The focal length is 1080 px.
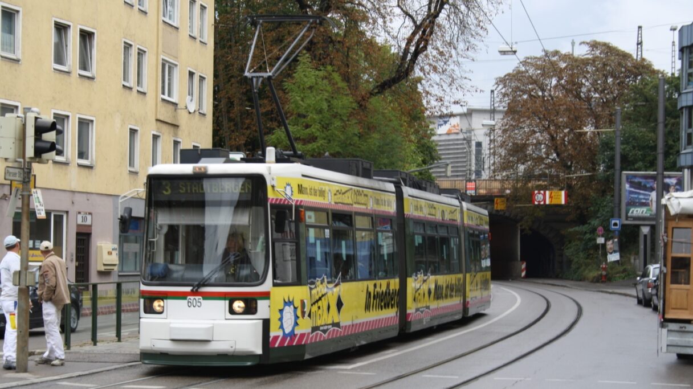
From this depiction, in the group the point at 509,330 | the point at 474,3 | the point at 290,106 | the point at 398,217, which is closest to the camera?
the point at 398,217

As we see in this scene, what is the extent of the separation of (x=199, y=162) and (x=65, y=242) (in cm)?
1989

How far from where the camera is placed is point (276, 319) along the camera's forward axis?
44.3 feet

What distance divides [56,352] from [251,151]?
33.6 m

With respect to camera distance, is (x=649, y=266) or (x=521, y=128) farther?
(x=521, y=128)

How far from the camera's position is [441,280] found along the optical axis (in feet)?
71.5

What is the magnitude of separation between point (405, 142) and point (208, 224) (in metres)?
20.7

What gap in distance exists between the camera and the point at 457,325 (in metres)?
24.4

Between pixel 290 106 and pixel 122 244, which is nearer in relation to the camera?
pixel 290 106

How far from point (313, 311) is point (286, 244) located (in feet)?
3.83

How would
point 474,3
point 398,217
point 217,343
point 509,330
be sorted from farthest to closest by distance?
point 474,3 → point 509,330 → point 398,217 → point 217,343

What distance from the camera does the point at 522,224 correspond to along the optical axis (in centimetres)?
7050

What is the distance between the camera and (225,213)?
13602 mm

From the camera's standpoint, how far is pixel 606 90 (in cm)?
6719

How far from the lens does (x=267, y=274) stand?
13414mm

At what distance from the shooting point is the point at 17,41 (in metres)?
30.5

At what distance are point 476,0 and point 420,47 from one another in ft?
7.58

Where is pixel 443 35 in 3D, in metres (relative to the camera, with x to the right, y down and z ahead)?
(3.08, -5.06, 34.31)

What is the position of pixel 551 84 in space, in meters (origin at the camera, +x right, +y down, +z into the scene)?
(12.90, -6.94, 67.94)

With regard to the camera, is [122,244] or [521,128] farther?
[521,128]

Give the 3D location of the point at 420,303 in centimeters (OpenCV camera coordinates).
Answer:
(136, 200, 1986)

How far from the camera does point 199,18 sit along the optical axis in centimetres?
4300

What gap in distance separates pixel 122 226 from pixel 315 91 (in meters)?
15.1
